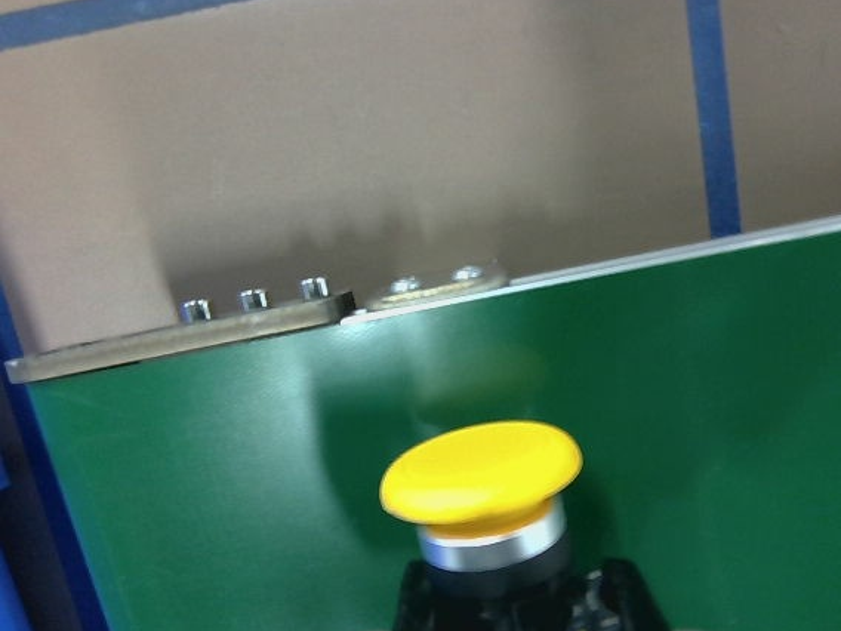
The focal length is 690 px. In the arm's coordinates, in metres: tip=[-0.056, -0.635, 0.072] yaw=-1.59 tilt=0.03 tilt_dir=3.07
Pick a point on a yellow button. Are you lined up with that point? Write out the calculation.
Yellow button: at (478, 477)
Spot straight below the gripper: (531, 600)
Error right in the image ≈ -0.011 m
Error up in the image ≈ 0.037 m
Image right, in the arm's axes = (cos(yaw), sin(yaw)) = (cos(-1.59), sin(-1.59)) = (-0.019, -1.000)
Image up, in the arm's axes = (-sin(yaw), cos(yaw)) = (1.000, -0.019)
Move = error right × image right + error up × image up = -0.011 × (-0.019, -1.000) + 0.037 × (1.000, -0.019) = (0.037, 0.010) m
Goal = tip + move = (-0.056, -0.635) + (0.037, 0.010) = (-0.019, -0.625) m
Length of the move = √(0.037² + 0.010²) = 0.038 m
Lined up (within 0.02 m)? 0.038 ≥ 0.02, so no
